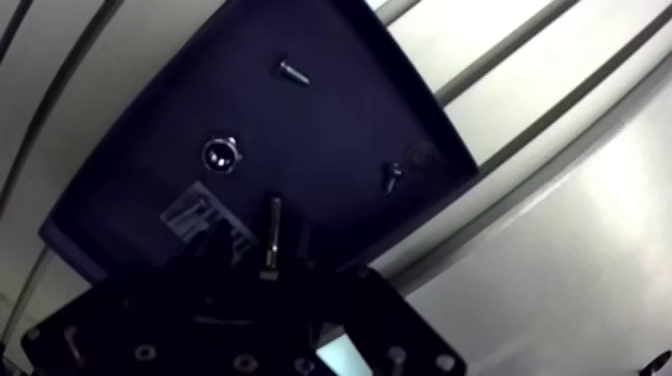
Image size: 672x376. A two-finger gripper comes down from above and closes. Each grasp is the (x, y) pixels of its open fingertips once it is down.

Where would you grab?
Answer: [[191, 126], [257, 170]]

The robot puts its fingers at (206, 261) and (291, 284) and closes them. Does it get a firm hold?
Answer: No

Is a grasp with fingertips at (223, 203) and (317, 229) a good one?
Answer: Yes

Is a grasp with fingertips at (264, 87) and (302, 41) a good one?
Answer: Yes

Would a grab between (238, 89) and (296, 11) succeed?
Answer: No

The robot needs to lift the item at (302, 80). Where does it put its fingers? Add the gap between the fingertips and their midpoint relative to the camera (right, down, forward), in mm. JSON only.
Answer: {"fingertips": [[270, 89], [314, 53]], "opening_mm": 26, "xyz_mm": [-18, -57, 165]}

